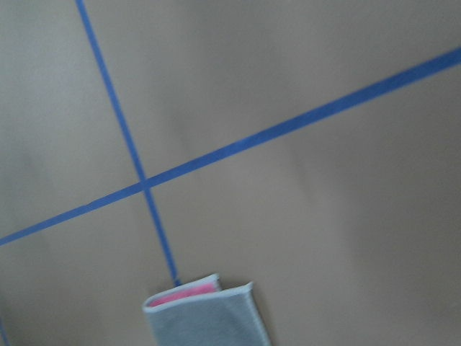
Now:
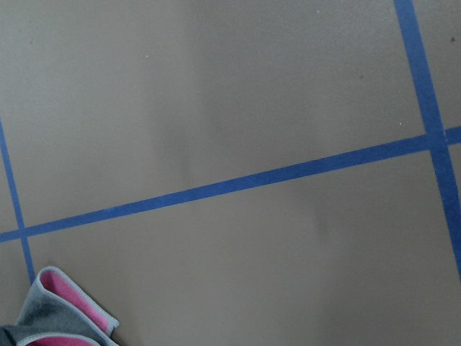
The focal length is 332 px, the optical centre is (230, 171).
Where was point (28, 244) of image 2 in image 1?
[152, 195]
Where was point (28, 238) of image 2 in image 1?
[152, 189]
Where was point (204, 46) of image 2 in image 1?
out of view
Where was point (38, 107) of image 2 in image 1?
[146, 49]
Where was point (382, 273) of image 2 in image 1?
out of view
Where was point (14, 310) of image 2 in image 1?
[145, 265]
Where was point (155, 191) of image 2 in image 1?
[296, 109]
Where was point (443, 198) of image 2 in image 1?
out of view
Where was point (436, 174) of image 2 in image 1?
out of view
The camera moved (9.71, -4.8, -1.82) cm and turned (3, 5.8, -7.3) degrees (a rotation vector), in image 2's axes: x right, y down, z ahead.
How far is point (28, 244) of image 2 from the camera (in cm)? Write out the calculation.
Same point in image 1: (152, 195)
Lens distortion: small
Without the rotation = (152, 195) rotated by (-3, -5.8, 7.3) degrees = (112, 201)
Disparity in x = 112 - 28 = 84 px
Pixels from centre = 112 - 230 = -118 px
Depth = (focal length * move right - pixels from centre * move ahead) / disparity = (332 * 9.71 - (-118) * (-1.82)) / 84 = (3223.72 - 214.76) / 84 = 3008.96 / 84 = 35.8 cm
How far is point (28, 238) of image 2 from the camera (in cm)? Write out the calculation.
Same point in image 1: (152, 189)
Lens distortion: small
Without the rotation = (152, 189) rotated by (-3, -5.8, 7.3) degrees = (112, 195)
Disparity in x = 112 - 28 = 84 px
Pixels from centre = 112 - 230 = -118 px
Depth = (focal length * move right - pixels from centre * move ahead) / disparity = (332 * 9.71 - (-118) * (-1.82)) / 84 = (3223.72 - 214.76) / 84 = 3008.96 / 84 = 35.8 cm
